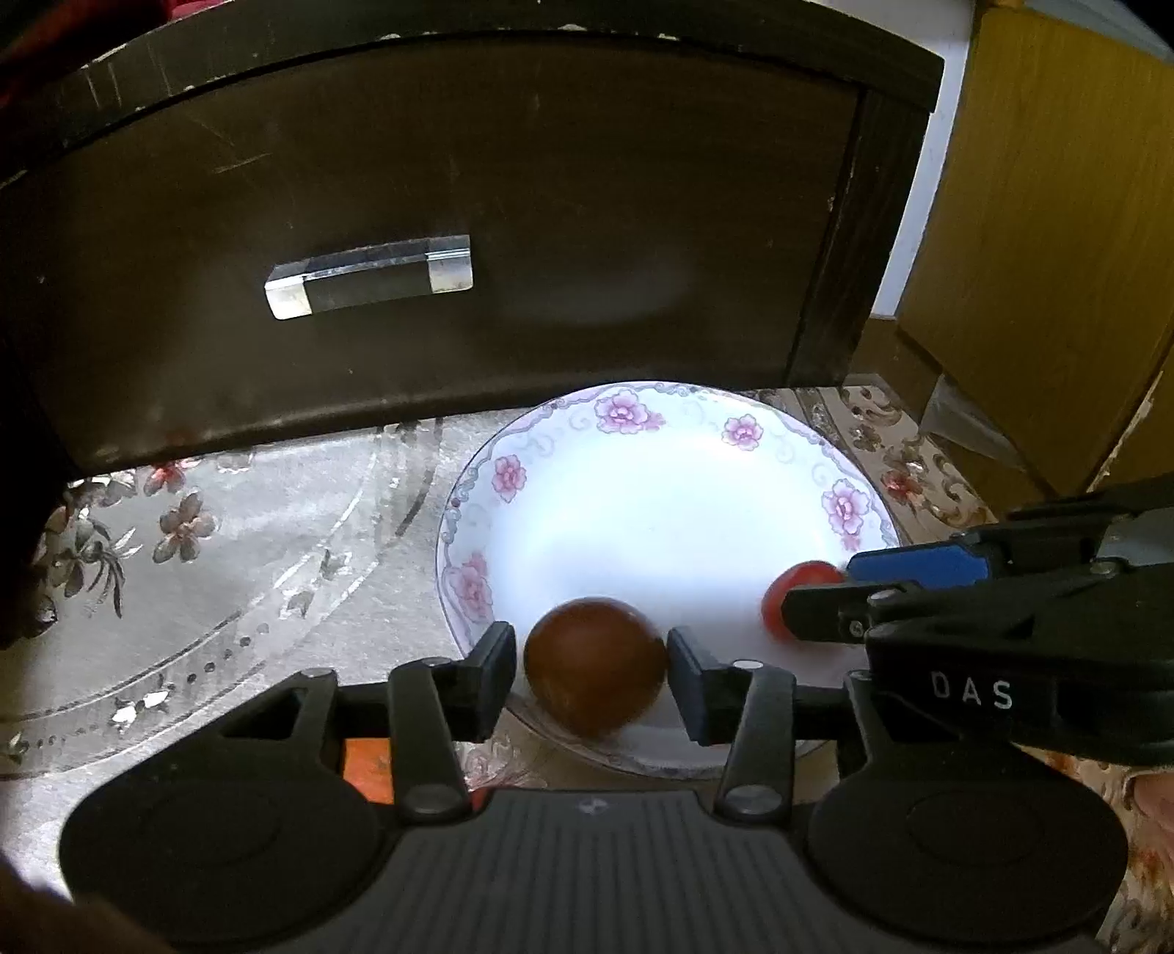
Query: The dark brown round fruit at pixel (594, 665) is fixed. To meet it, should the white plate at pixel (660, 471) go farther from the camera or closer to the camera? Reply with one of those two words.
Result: Closer
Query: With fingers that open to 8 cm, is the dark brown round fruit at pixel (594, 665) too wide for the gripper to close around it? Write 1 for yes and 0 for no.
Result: 0
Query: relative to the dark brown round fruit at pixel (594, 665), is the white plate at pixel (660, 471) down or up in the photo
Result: Up
